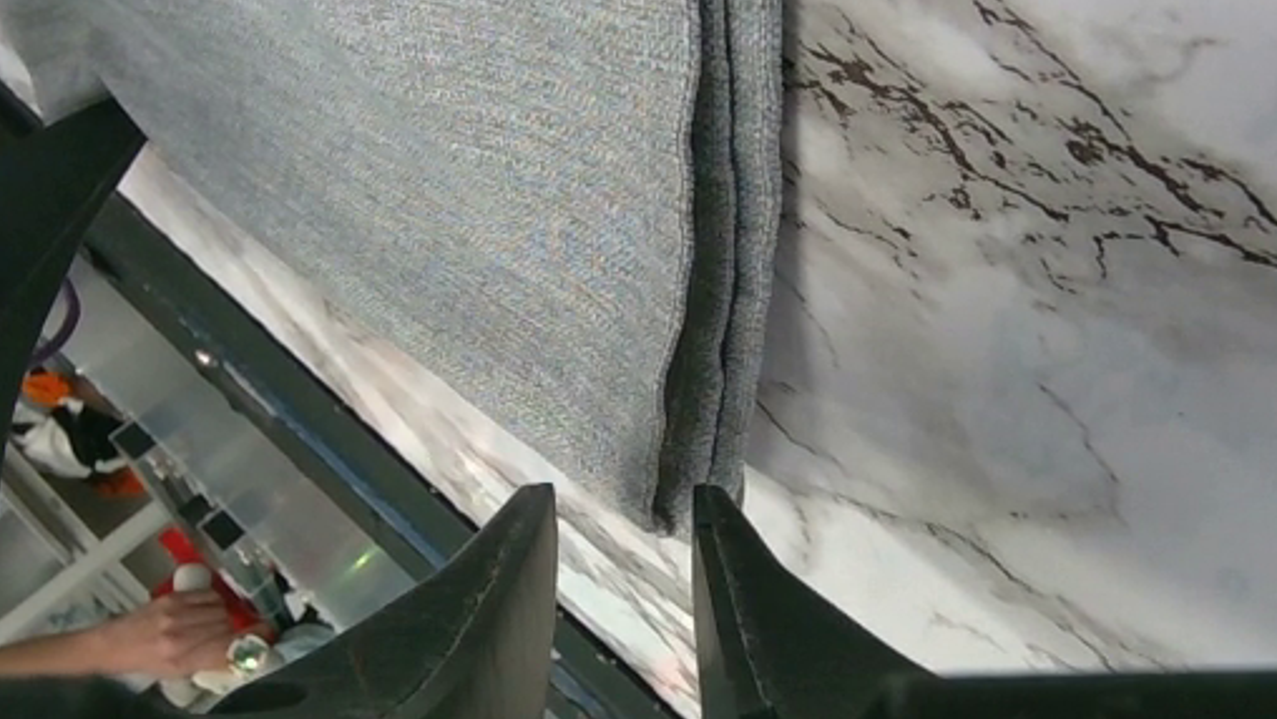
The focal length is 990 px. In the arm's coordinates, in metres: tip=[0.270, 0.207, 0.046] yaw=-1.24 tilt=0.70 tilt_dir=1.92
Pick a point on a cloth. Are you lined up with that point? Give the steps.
Cloth: at (441, 21)
Spot straight below the gripper: (701, 429)
Error right in the picture ~ -0.049 m
Error up in the picture ~ 0.053 m
Picture right, in the arm's axes = (cos(yaw), sin(yaw)) = (cos(-1.24), sin(-1.24)) = (0.325, -0.946)
Picture up, in the arm's axes = (-sin(yaw), cos(yaw)) = (0.946, 0.325)
Move = error right * picture right + error up * picture up = -0.049 * (0.325, -0.946) + 0.053 * (0.946, 0.325) = (0.034, 0.064) m
Goal = tip + move = (0.270, 0.207) + (0.034, 0.064) = (0.304, 0.271) m
Length of the move = sqrt(0.034**2 + 0.064**2) = 0.072 m
Lined up (within 0.02 m)? 0.072 >= 0.02, so no
